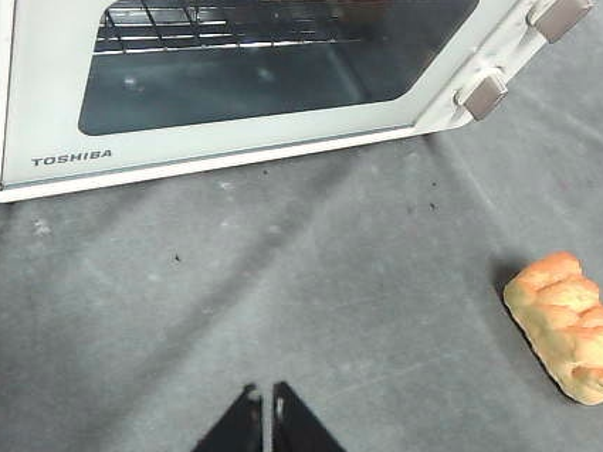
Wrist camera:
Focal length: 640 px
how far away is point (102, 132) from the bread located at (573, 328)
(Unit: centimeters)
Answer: ~32.2 cm
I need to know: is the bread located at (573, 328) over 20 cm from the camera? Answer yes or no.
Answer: yes
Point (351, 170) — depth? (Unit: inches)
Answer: ~19.2 in
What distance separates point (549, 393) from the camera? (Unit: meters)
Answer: ~0.452 m
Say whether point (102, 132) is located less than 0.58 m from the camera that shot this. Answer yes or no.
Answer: yes
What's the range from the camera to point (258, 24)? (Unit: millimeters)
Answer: ~470 mm
